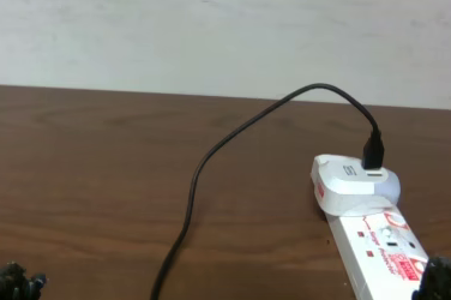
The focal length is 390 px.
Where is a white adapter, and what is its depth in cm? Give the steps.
Pixel: (384, 258)
Edges: (342, 257), (410, 230)
Size in the image = sqrt((410 - 342)**2 + (257 - 230)**2) = 73 px
True size ~ 6.2 cm
Depth = focal length * true size / size in the image = 390 * 6.2 / 73 = 33.1 cm
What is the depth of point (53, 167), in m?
0.436
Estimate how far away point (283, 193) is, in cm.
41.3
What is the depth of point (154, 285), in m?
0.304
